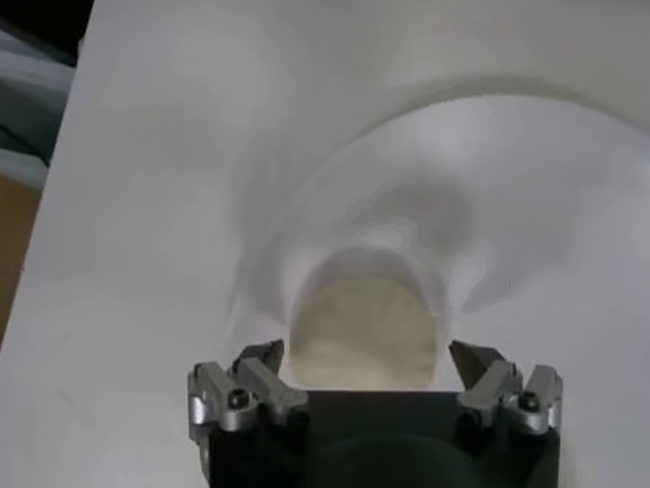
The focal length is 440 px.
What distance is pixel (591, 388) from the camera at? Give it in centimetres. 24.9
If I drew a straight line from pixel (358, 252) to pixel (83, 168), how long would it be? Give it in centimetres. 17.0
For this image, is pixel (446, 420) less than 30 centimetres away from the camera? Yes.
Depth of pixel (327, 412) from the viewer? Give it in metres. 0.150
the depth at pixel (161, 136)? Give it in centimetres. 26.8
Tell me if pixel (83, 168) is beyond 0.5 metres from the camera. No.
